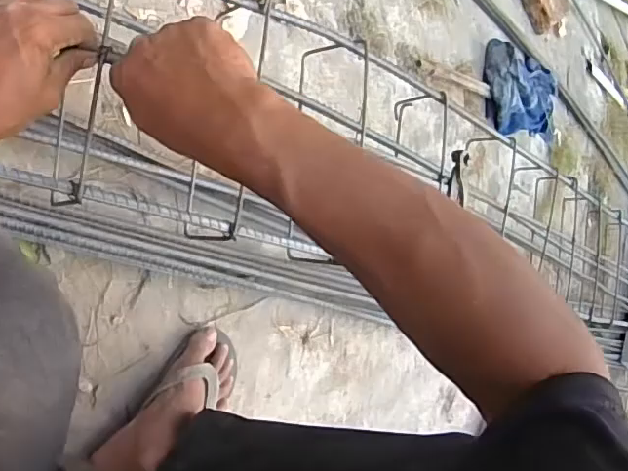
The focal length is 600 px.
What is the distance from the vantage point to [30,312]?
173 mm

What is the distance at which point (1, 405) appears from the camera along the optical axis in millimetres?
160

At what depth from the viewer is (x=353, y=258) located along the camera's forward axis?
0.34m

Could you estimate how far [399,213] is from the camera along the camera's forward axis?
0.32 metres

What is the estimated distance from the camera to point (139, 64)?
36.9 cm

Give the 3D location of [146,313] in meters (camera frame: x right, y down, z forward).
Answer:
(-0.202, 0.096, 0.711)

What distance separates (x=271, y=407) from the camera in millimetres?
841

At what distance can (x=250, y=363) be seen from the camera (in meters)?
0.82

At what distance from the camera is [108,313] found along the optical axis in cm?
67.6

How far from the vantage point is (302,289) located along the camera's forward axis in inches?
33.38
